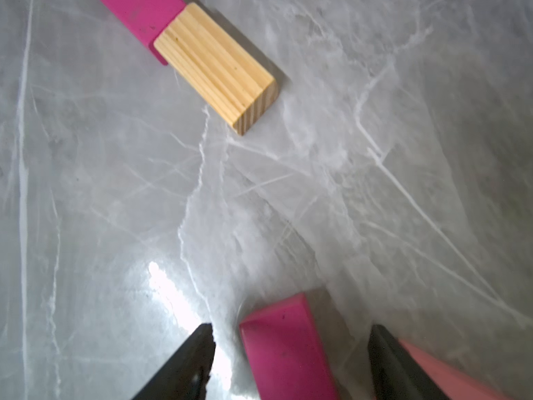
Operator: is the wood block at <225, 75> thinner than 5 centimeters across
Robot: Yep
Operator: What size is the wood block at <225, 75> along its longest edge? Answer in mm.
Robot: 62 millimeters
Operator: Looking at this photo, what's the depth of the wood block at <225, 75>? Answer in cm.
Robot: 11.0 centimeters
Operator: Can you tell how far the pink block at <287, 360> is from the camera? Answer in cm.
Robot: 9.3 centimeters
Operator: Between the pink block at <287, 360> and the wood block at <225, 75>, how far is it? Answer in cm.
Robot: 12.0 centimeters
